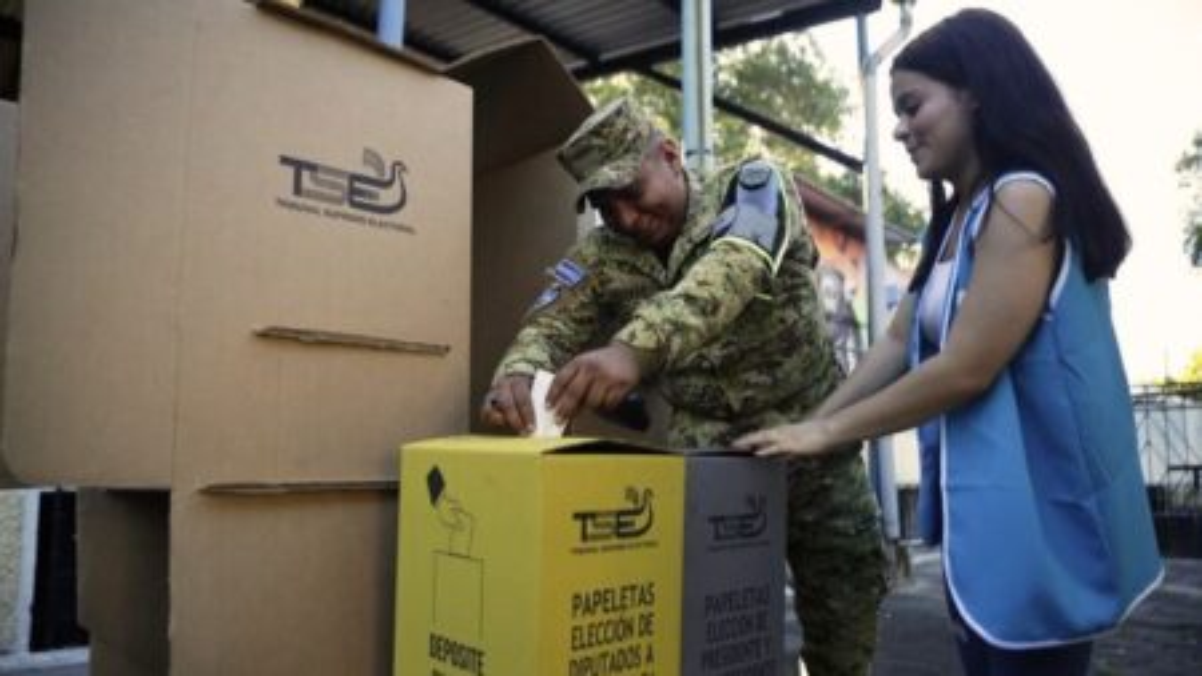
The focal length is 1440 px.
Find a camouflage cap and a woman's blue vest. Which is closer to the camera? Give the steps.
Camouflage cap: pixel (607, 148), depth ≈ 261.4 cm
Woman's blue vest: pixel (1040, 474), depth ≈ 196.2 cm
Comparison: 196.2 < 261.4
Closer: woman's blue vest
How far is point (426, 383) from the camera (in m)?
2.460
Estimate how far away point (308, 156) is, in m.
2.324
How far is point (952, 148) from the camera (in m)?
2.109
